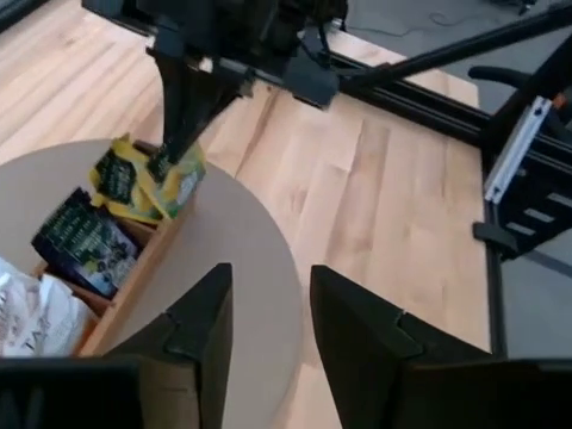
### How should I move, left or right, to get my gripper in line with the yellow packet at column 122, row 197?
Left.

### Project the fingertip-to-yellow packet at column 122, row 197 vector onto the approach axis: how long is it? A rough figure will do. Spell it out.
Twenty-four centimetres.

